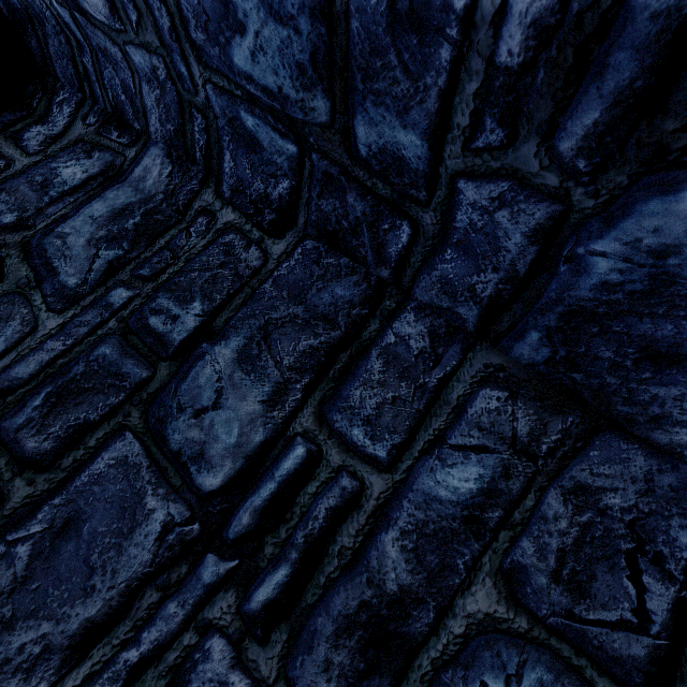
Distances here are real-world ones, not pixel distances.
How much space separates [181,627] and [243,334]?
1109 millimetres

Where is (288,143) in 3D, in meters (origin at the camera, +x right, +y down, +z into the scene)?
(-0.24, -0.88, 1.51)

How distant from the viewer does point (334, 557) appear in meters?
1.23

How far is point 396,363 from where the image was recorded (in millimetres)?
1535

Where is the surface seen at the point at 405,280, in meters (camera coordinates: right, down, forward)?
(0.28, -0.28, 1.53)

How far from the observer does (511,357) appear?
1411 mm

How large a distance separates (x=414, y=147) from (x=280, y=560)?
1492 mm

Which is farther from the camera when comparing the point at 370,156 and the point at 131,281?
the point at 131,281

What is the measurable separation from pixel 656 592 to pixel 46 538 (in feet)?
7.12

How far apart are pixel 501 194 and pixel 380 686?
61.8 inches

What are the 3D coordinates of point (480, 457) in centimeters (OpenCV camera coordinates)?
(54, 45, 136)

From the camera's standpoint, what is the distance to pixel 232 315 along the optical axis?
5.52ft

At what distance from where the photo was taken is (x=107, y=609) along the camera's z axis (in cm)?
118

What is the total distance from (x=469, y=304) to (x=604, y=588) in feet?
3.56

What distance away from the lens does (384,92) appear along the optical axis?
3.44 feet

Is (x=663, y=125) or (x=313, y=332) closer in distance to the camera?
(x=663, y=125)

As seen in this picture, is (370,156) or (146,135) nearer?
(370,156)

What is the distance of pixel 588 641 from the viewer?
3.63 feet

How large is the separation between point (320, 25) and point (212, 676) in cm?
205

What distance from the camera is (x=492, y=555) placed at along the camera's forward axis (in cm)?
122

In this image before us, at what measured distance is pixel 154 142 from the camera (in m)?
2.11

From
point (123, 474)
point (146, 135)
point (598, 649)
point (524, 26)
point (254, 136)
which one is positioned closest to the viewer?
point (524, 26)

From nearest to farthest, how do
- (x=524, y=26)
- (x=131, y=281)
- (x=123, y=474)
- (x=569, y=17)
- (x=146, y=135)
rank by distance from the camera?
(x=569, y=17)
(x=524, y=26)
(x=123, y=474)
(x=131, y=281)
(x=146, y=135)
